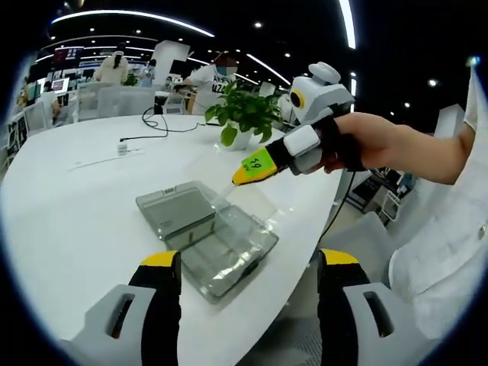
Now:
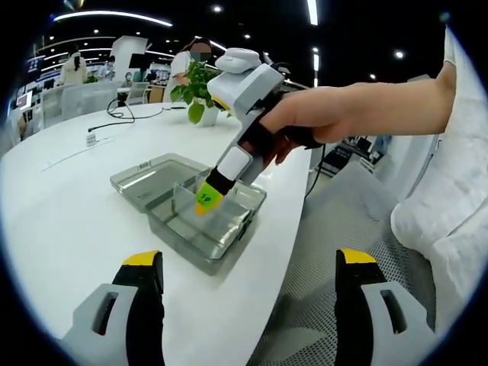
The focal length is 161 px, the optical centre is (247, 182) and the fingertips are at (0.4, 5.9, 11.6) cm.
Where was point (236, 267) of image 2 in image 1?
[237, 300]
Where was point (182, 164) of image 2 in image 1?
[206, 195]
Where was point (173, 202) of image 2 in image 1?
[191, 234]
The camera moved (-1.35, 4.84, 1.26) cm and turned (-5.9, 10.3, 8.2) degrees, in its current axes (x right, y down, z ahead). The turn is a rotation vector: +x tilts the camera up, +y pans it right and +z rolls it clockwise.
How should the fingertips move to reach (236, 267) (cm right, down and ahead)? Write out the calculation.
Match in image 1: (237, 300)
Lens distortion: too large to triangulate
Estimated depth ≈ 19.2 cm
Right of the camera ≈ -1.5 cm
Down from the camera ≈ 11.3 cm
Offset = (right, down, depth) - fingertips = (-1.5, 11.3, 19.2) - (0.4, 5.9, 11.6) = (-1.9, 5.4, 7.6) cm
Between the fingers? no
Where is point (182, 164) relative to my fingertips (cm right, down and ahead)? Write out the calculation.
Match in image 1: (206, 195)
Lens distortion: too large to triangulate
Estimated depth ≈ 32.3 cm
Right of the camera ≈ -13.9 cm
Down from the camera ≈ -3.8 cm
Offset = (right, down, depth) - fingertips = (-13.9, -3.8, 32.3) - (0.4, 5.9, 11.6) = (-14.3, -9.7, 20.7) cm
Between the fingers? no
